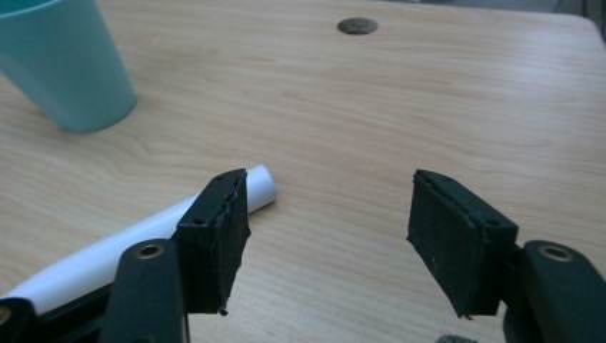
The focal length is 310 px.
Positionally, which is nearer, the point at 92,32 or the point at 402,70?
the point at 92,32

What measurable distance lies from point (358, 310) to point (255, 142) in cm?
14.7

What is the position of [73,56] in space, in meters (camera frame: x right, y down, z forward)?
(-0.169, -0.085, 0.228)

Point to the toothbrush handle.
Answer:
(135, 237)

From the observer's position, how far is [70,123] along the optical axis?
26.3cm

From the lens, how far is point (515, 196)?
0.651ft

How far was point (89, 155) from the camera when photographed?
25.2cm

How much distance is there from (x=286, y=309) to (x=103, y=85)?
0.763 ft

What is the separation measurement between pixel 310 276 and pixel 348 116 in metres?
0.14

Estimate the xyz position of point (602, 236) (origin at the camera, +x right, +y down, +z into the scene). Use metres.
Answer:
(0.171, 0.037, 0.176)

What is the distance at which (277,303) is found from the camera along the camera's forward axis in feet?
0.54

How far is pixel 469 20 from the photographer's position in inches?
14.64

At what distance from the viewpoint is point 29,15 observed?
19.6 centimetres

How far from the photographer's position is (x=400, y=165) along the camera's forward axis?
223 millimetres

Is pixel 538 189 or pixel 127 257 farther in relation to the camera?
pixel 538 189

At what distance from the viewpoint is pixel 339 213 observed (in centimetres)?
19.8

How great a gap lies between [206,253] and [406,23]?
394 millimetres

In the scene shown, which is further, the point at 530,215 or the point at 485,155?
the point at 485,155
